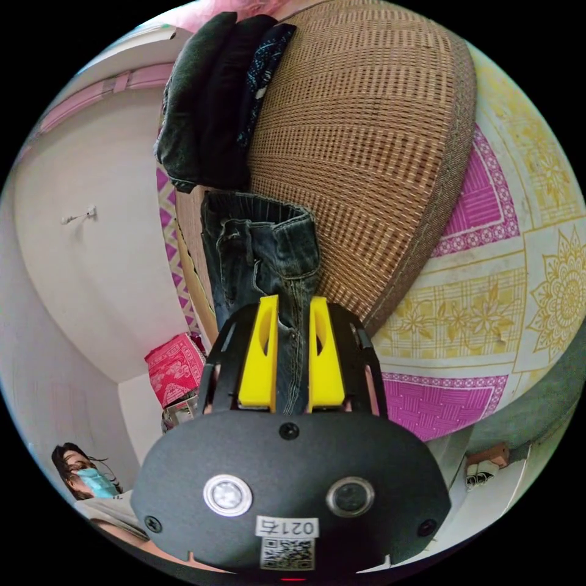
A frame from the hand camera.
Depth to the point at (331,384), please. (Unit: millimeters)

65 mm

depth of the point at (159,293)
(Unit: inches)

72.4 in

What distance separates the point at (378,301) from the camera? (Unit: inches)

5.6 in

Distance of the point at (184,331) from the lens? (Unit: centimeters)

247.0 cm

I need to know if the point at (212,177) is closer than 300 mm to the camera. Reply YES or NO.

YES

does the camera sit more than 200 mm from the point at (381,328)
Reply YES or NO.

NO

